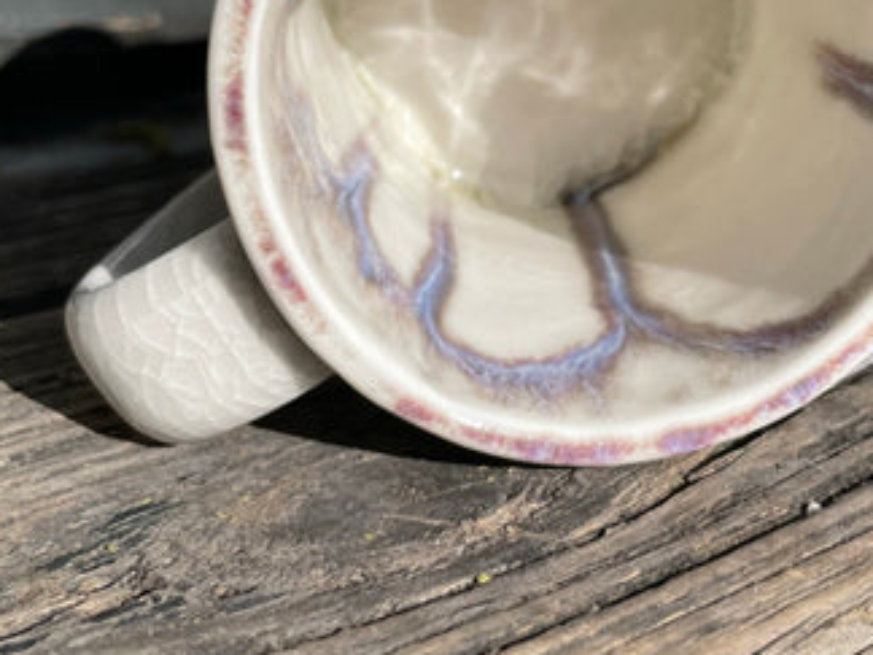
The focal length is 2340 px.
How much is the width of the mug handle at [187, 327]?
0.024 meters
